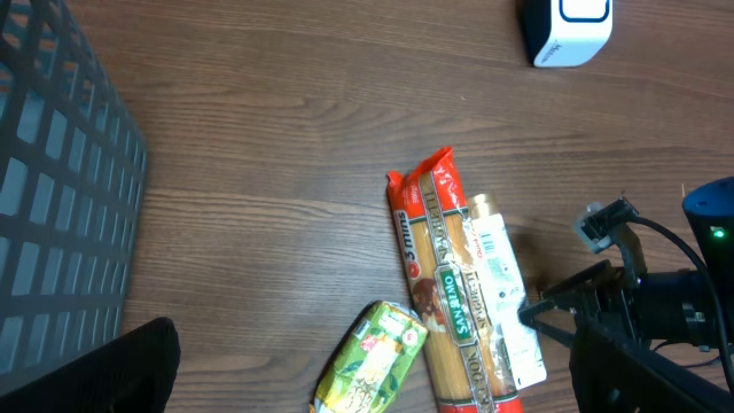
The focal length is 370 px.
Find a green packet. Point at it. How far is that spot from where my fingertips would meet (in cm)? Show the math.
Where the fingertips would meet: pixel (364, 339), depth ~ 9.5 cm
Green packet: pixel (365, 374), depth ~ 35.2 cm
Forward = object depth - fingertip depth = 35.2 - 9.5 = 25.7 cm
Right of the fingertips ~ -0.2 cm
Down from the fingertips ~ 12.5 cm
Distance = sqrt(forward**2 + right**2 + down**2) = sqrt(25.7**2 + (-0.2)**2 + 12.5**2) = 28.6 cm
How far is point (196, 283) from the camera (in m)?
0.373
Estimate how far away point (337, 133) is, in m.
0.437
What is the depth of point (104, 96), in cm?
26.6
